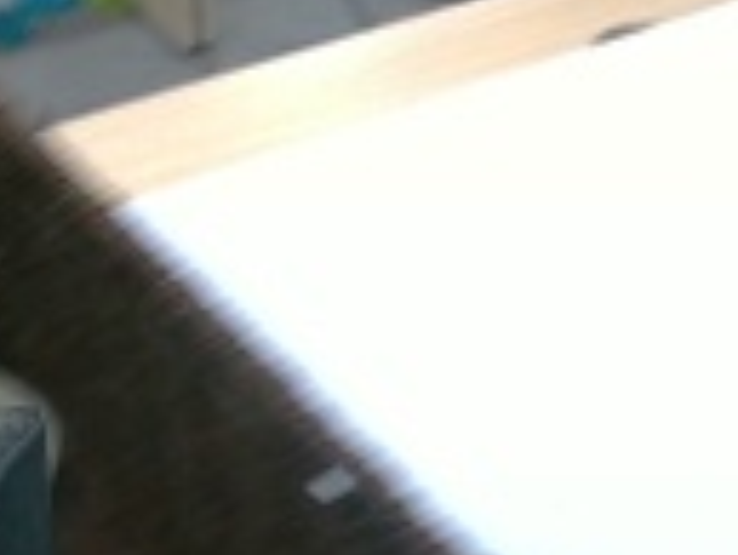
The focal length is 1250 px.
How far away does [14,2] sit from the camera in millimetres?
1939

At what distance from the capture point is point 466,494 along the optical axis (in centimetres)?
34.3

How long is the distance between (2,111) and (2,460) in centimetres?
19.6

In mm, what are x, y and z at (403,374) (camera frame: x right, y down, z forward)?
(10, 30, 383)

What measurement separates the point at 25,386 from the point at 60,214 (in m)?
0.09

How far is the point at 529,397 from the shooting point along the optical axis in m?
0.37

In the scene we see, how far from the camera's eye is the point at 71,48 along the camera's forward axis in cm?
189.3

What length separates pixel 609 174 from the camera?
0.47 metres

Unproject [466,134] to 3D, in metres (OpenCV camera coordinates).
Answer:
(0.038, -0.055, 0.492)

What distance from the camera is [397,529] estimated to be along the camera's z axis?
0.19 m

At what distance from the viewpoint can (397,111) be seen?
0.50 m

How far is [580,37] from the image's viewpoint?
59.6 centimetres

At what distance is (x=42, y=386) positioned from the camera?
0.32m

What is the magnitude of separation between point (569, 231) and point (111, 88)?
1.45m

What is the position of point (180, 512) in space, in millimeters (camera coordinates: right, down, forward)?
(-42, 52, 273)

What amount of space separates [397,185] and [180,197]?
0.261 feet
